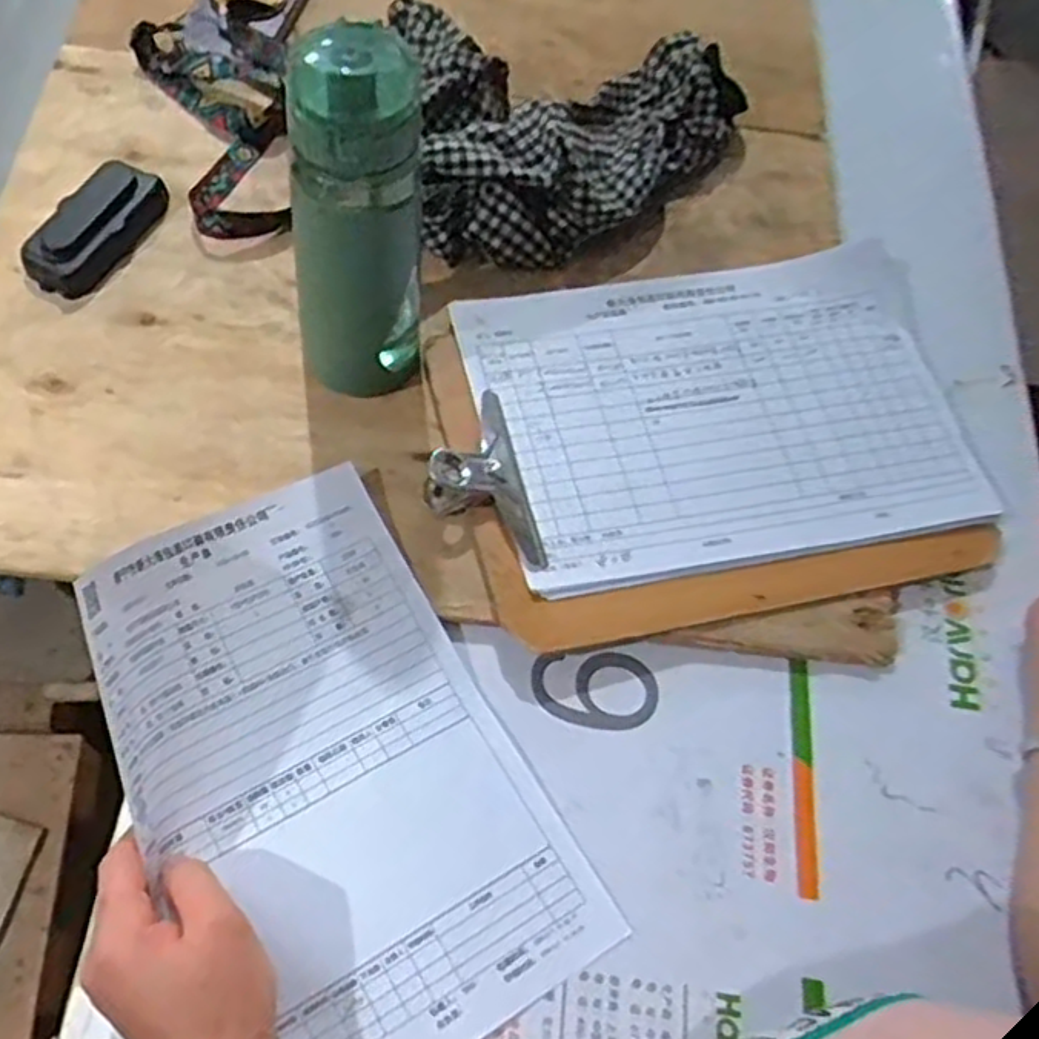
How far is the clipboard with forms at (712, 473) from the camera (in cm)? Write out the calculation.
Opposite edges: (472, 528), (962, 429)
Actual span ≈ 31.1 cm
Apparent span = sqrt((962 - 472)^2 + (528 - 429)^2) = 500 px
Focal length ≈ 910 px
Distance from the camera = focal length * actual span / apparent span = 910 * 31.1 / 500 = 56.6 cm
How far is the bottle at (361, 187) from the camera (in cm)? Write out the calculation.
Opposite edges: (356, 20), (354, 398)
Actual span ≈ 20.2 cm
Apparent span = sqrt((356 - 354)^2 + (398 - 20)^2) = 378 px
Distance from the camera = focal length * actual span / apparent span = 910 * 20.2 / 378 = 48.6 cm
